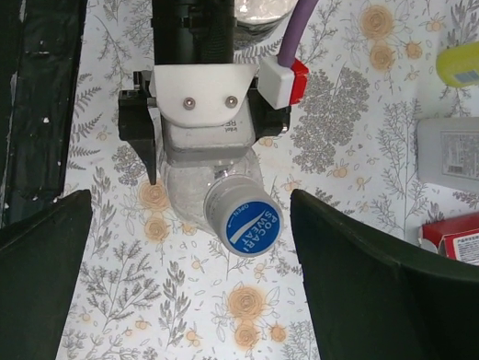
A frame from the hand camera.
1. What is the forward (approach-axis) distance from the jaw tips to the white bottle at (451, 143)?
163 mm
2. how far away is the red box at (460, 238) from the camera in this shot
395 mm
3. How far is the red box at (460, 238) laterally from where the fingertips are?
Right by 296 mm
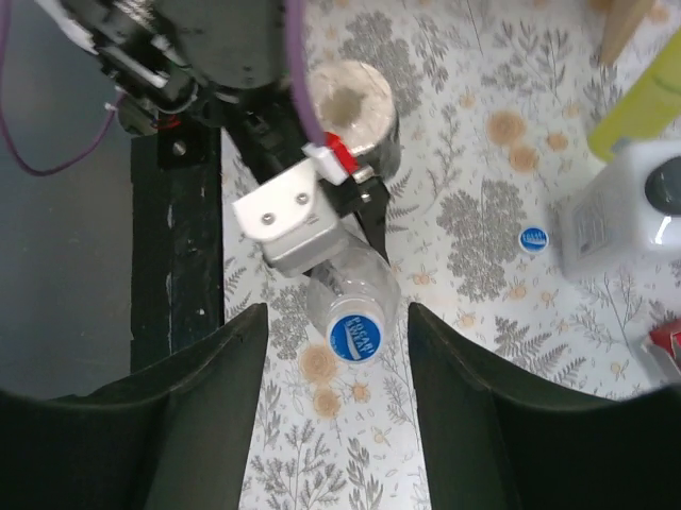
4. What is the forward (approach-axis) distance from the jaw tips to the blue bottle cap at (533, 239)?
199 mm
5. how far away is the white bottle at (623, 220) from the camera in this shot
280 mm
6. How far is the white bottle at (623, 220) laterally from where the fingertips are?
Right by 192 mm
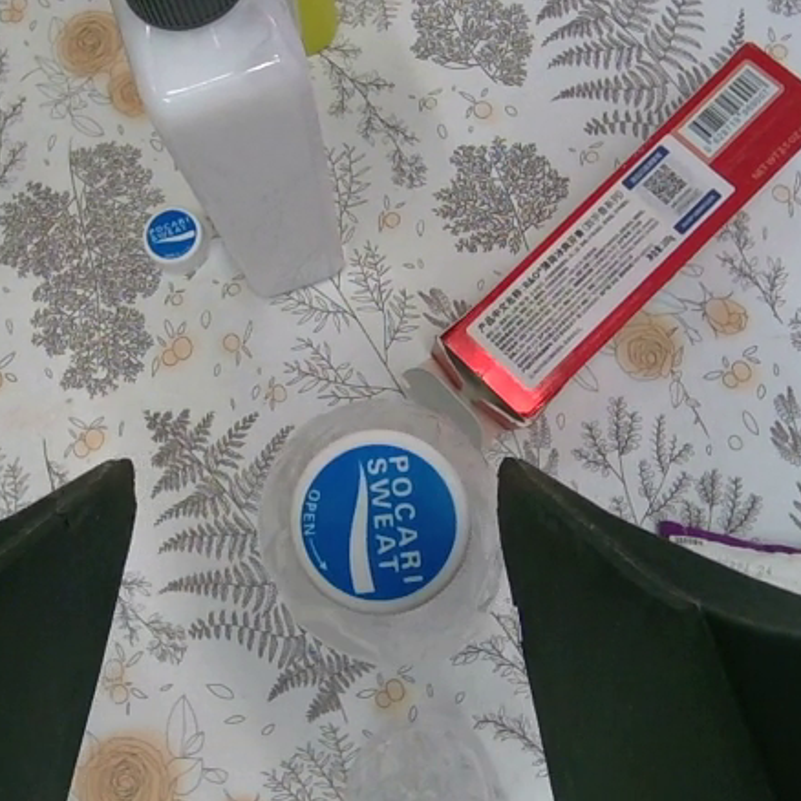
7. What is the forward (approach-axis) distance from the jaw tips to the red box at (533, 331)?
122 mm
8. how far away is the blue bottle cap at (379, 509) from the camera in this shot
113 mm
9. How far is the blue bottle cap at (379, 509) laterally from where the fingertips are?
Right by 11 mm
